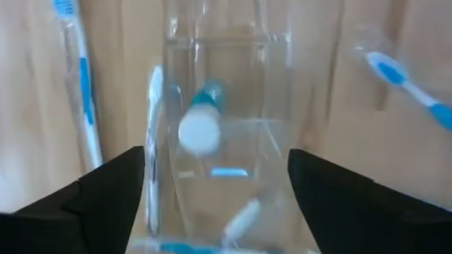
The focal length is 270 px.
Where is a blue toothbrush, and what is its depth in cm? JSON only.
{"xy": [385, 65], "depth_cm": 19.9}
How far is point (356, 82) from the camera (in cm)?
20.6
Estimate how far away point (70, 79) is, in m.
0.241
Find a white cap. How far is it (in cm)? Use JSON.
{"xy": [199, 129], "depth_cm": 14.1}
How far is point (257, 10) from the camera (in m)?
0.201
